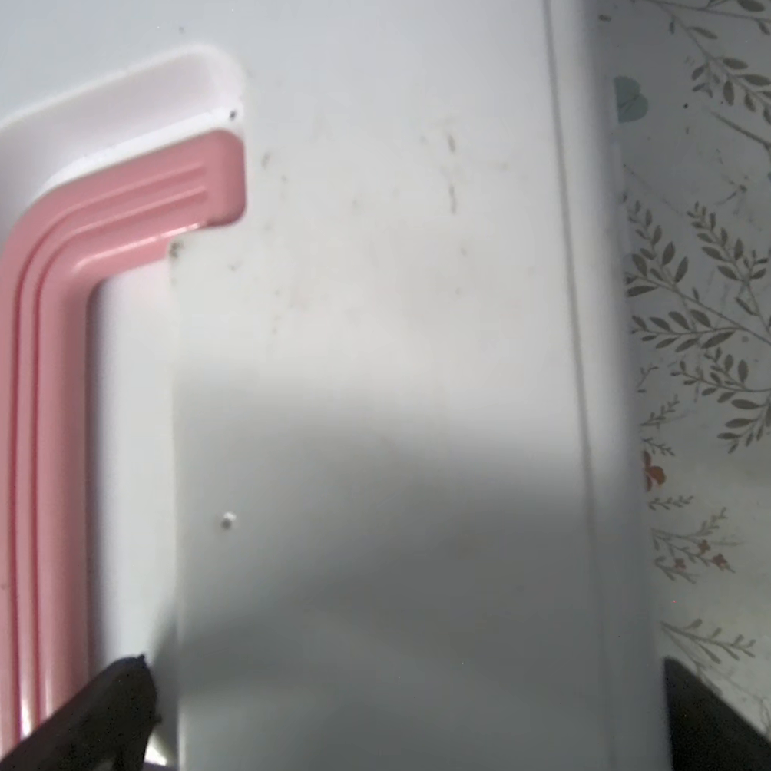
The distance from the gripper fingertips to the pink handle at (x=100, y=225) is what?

0.096 m

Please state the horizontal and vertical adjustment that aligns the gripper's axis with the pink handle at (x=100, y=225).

left 0.053 m and up 0.071 m

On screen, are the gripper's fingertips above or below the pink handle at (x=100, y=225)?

below

